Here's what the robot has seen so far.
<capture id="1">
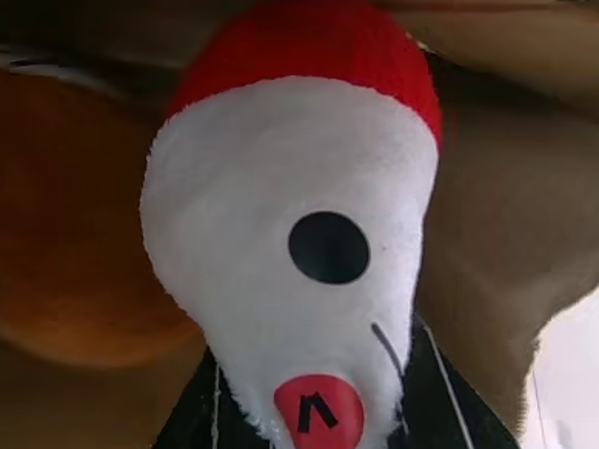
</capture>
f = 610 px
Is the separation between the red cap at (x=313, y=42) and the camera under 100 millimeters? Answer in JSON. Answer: {"result": true}
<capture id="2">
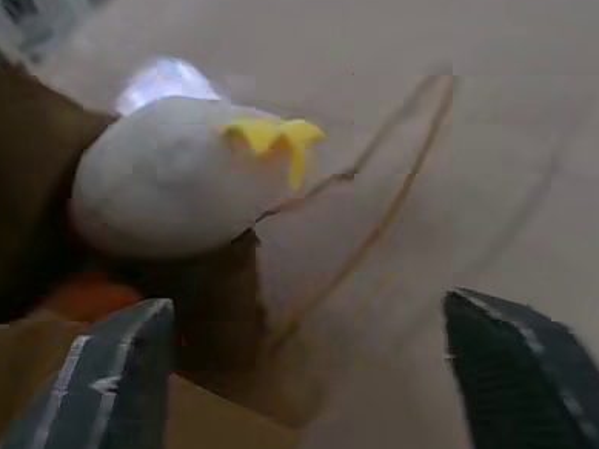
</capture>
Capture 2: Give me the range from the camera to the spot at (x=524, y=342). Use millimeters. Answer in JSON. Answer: {"result_mm": 77}
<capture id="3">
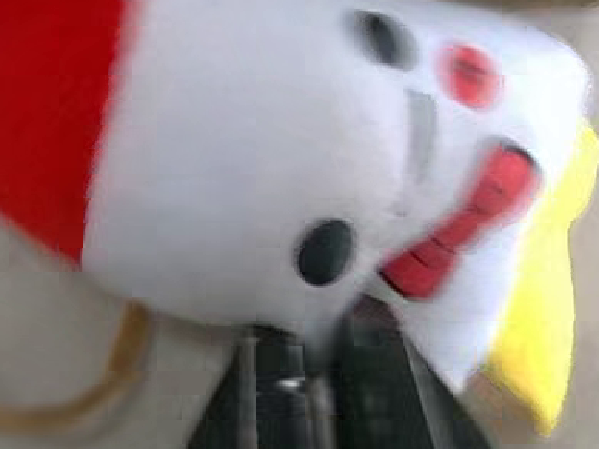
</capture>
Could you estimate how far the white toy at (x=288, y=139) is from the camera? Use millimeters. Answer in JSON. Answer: {"result_mm": 84}
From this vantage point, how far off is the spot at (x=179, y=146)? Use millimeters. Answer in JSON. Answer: {"result_mm": 82}
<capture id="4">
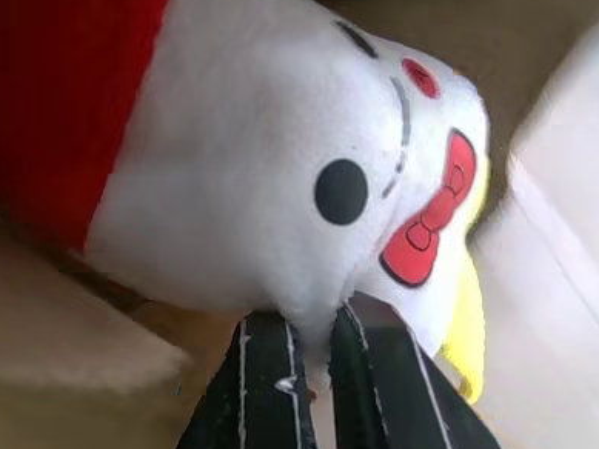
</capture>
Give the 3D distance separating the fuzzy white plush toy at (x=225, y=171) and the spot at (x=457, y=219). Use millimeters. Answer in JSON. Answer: {"result_mm": 56}
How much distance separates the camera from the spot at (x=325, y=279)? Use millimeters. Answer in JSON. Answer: {"result_mm": 88}
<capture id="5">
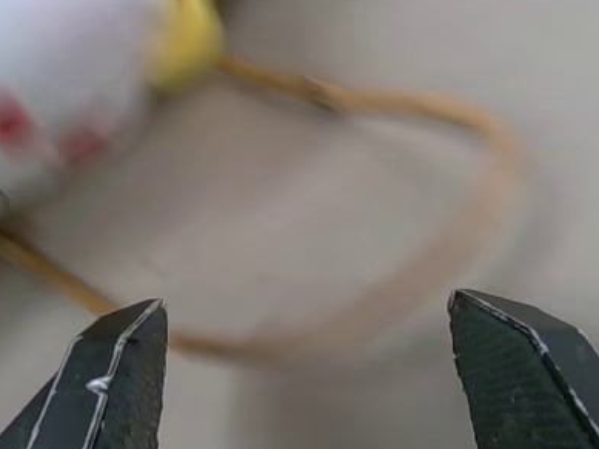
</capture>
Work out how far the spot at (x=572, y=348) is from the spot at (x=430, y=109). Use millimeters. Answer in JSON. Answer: {"result_mm": 68}
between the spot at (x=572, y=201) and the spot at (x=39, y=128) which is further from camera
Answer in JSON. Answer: {"result": "spot at (x=39, y=128)"}
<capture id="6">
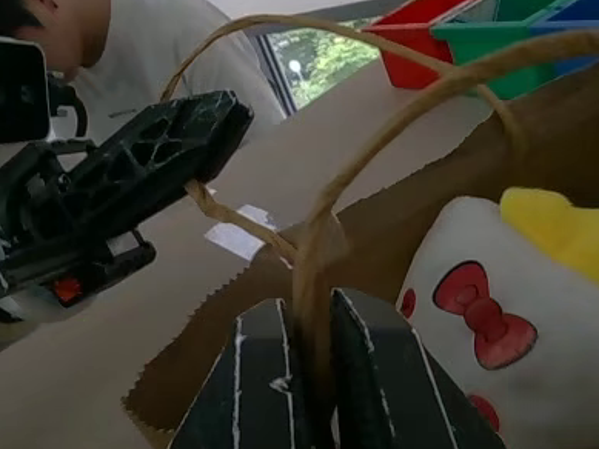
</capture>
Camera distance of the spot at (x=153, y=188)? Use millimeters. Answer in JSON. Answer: {"result_mm": 213}
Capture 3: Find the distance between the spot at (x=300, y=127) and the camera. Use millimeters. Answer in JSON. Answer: {"result_mm": 84}
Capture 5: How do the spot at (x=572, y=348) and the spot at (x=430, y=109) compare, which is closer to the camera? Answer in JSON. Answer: {"result": "spot at (x=572, y=348)"}
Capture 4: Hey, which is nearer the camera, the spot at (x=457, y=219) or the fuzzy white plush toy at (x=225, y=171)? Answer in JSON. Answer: {"result": "fuzzy white plush toy at (x=225, y=171)"}
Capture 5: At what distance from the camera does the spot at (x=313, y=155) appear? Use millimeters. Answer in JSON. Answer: {"result_mm": 137}
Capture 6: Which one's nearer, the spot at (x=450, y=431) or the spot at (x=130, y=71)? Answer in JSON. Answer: {"result": "spot at (x=450, y=431)"}
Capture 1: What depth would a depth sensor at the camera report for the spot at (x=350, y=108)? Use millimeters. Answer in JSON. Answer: {"result_mm": 72}
